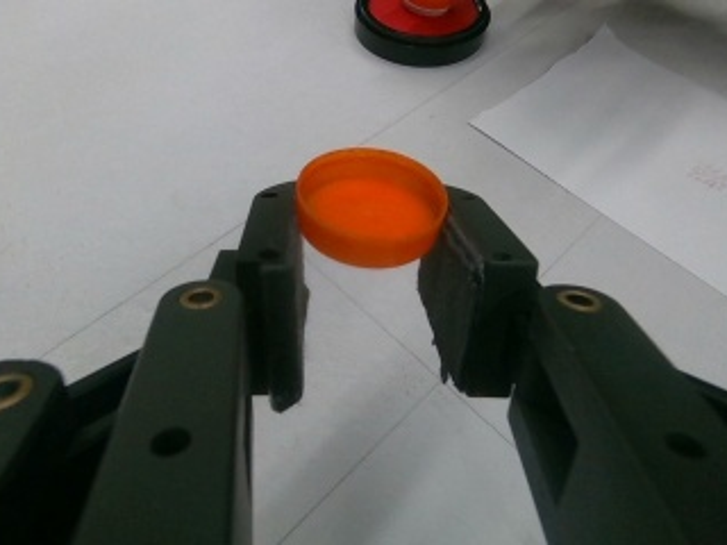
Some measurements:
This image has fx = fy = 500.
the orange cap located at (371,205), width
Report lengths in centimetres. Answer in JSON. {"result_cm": 3.1}
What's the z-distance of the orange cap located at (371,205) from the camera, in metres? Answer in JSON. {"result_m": 0.107}
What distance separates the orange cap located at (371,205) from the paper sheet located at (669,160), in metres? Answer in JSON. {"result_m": 0.174}
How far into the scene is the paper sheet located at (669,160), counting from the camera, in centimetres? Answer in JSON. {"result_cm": 20.9}
